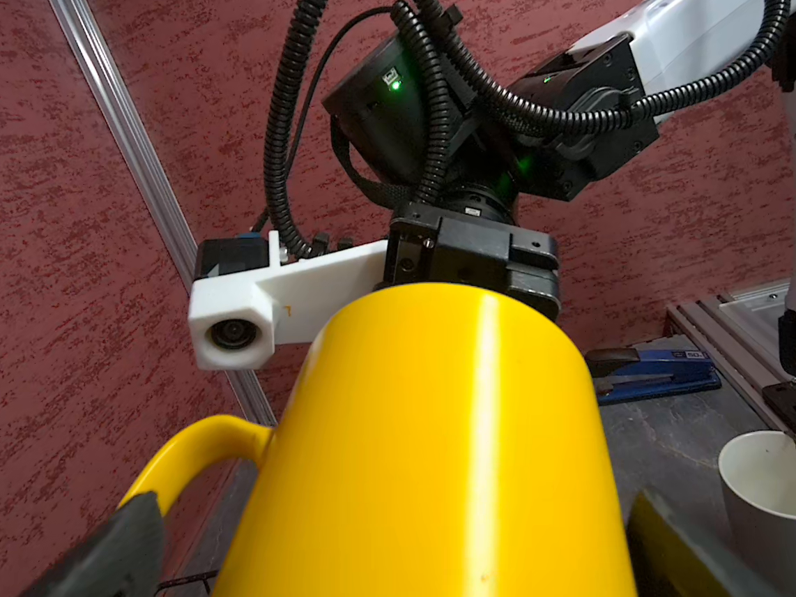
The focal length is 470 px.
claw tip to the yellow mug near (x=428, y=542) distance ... 2.9 centimeters
